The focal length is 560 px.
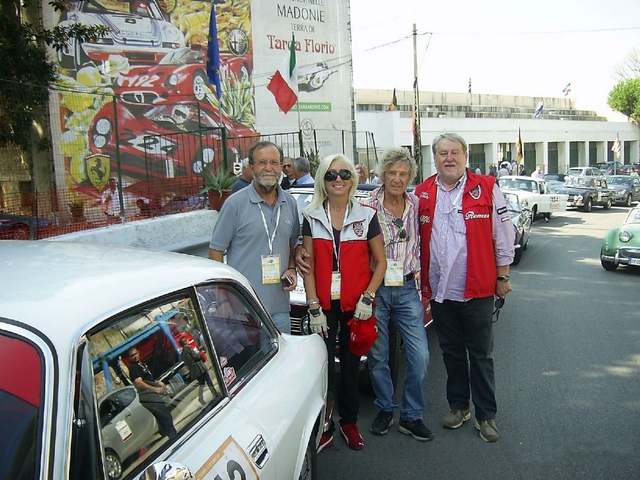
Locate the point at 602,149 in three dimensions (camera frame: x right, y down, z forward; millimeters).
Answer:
(28548, -9146, 56781)

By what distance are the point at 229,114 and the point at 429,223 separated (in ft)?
52.9

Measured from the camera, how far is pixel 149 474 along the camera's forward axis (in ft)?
5.28

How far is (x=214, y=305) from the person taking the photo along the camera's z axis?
2.50 meters

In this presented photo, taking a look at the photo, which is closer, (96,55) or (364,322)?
(364,322)

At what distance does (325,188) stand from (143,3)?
611 inches

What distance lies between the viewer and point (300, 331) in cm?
456

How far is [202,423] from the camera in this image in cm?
204

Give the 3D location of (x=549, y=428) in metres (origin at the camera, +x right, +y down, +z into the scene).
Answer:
(1.74, 1.43, 4.26)

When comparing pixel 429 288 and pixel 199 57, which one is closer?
pixel 429 288

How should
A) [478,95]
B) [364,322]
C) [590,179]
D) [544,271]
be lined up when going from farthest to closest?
1. [478,95]
2. [590,179]
3. [544,271]
4. [364,322]

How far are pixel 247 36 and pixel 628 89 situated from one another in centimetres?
5379

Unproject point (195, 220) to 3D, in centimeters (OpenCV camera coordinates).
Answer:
(-227, -36, 1024)

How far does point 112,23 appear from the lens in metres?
16.1

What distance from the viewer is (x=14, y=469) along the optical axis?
4.61 feet

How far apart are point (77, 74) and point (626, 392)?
15.4 m

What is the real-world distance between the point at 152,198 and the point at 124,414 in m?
8.67

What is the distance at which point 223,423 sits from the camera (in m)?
2.11

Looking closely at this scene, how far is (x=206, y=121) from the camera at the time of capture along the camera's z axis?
1842cm

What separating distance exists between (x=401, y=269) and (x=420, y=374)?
78 centimetres

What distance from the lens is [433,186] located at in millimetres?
4172

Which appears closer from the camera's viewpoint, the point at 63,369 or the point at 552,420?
the point at 63,369

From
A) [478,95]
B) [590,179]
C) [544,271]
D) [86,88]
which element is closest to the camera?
[544,271]
